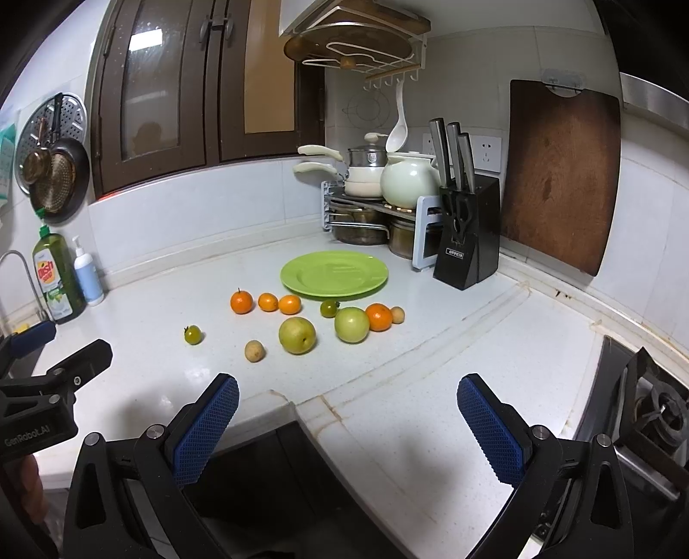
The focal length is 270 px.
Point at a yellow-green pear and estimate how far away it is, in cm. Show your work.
Pixel: (297, 334)
Edge pixels: (278, 336), (316, 336)
Size in pixels = 316 - 278 = 38 px
Real size ≈ 4.9 cm
Distance = focal length · real size / size in pixels = 270 · 4.9 / 38 = 34.8 cm
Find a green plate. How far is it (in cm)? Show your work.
Pixel: (334, 274)
Edge pixels: (279, 275), (388, 275)
Size in pixels = 388 - 279 = 109 px
Real size ≈ 21.7 cm
Distance = focal length · real size / size in pixels = 270 · 21.7 / 109 = 53.8 cm
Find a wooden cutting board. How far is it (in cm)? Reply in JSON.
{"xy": [560, 176], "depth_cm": 36.6}
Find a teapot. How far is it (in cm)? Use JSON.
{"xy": [407, 181], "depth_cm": 51.4}
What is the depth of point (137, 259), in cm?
55.2
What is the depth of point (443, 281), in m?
0.53
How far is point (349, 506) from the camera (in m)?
0.20
